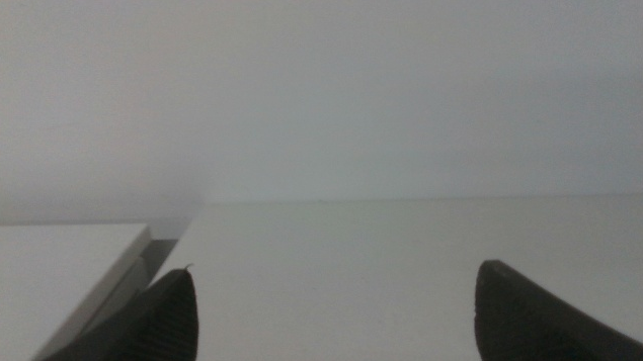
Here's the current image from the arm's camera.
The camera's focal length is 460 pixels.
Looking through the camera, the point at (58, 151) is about 26 in away.
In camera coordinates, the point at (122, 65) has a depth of 24 in.
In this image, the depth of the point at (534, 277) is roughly 18 in.
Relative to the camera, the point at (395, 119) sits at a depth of 24 in.
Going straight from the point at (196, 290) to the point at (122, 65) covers 13 in.
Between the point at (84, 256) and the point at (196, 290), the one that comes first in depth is the point at (196, 290).
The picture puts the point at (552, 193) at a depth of 26 in.
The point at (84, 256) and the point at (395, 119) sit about 17 in from each other.
